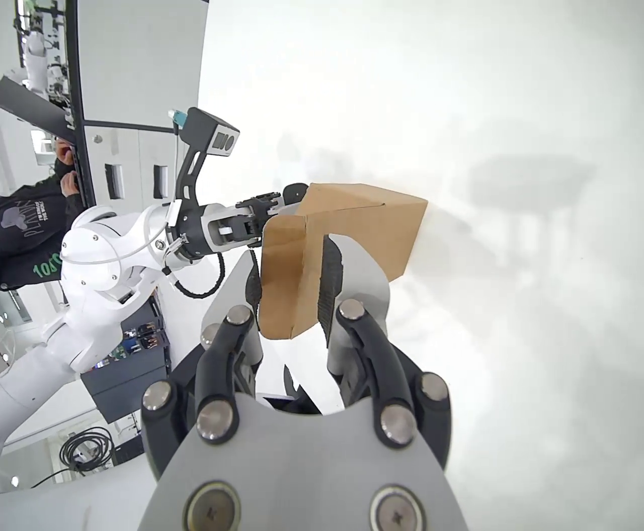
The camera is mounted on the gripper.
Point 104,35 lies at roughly 20 inches from the camera.
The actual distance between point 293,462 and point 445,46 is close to 11 inches.
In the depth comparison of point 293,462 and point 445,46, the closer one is point 293,462.
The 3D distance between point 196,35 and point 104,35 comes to 8 inches.
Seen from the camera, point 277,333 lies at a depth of 5 inches.
